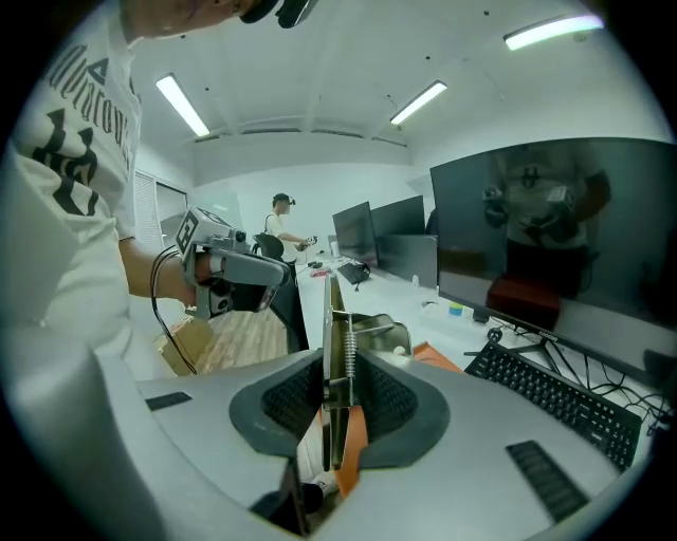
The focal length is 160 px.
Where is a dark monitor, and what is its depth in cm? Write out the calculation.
Position in the image: (353, 226)
Edges: (350, 208), (361, 261)
Apparent size = sqrt((361 - 350)^2 + (261 - 208)^2) = 54 px
Actual size ≈ 37.2 cm
Depth = focal length * actual size / apparent size = 160 * 37.2 / 54 = 110.2 cm
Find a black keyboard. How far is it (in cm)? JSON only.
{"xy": [355, 275], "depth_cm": 107.0}
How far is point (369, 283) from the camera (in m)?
0.944
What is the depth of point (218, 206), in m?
2.542
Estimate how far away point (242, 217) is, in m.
2.745
